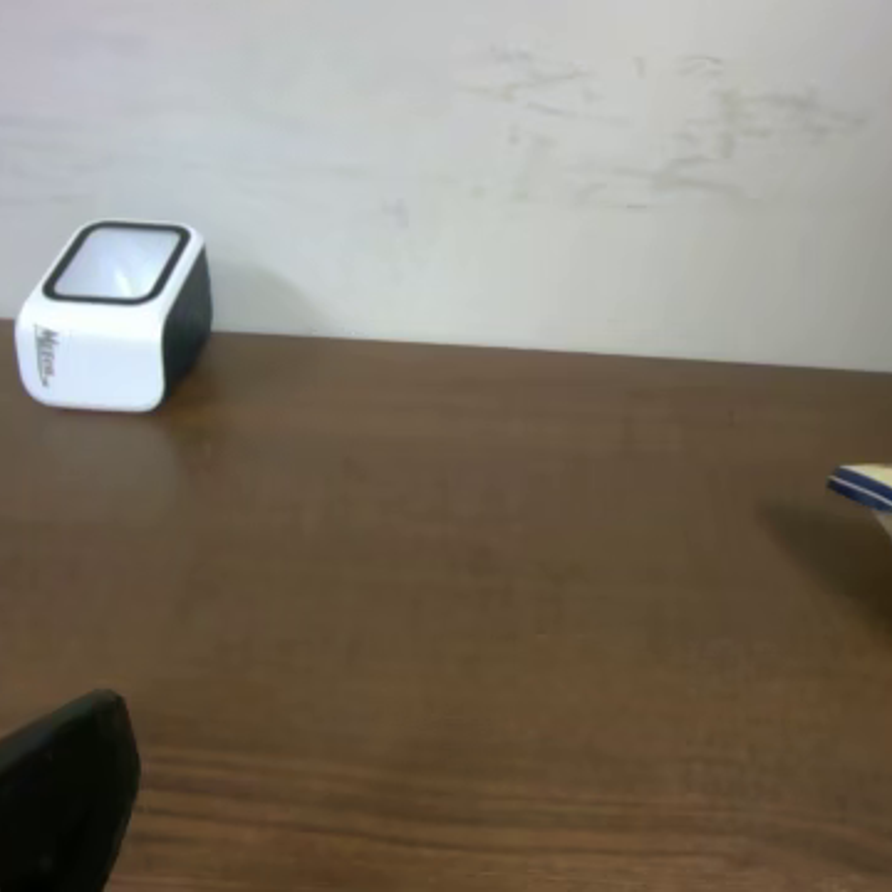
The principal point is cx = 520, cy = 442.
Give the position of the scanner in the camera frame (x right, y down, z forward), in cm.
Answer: [-24.4, -7.7, 48.2]
